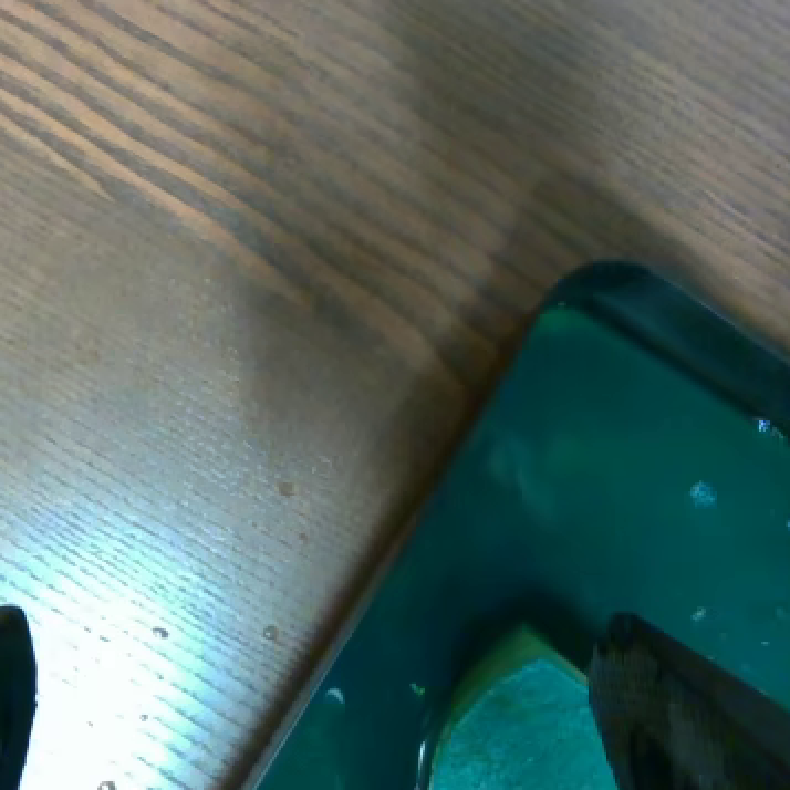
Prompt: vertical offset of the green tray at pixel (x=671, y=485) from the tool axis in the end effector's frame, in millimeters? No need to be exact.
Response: down by 67 mm

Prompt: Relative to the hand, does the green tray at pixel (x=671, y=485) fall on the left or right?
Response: right

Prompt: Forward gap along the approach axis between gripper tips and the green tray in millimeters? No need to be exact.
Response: 141 mm

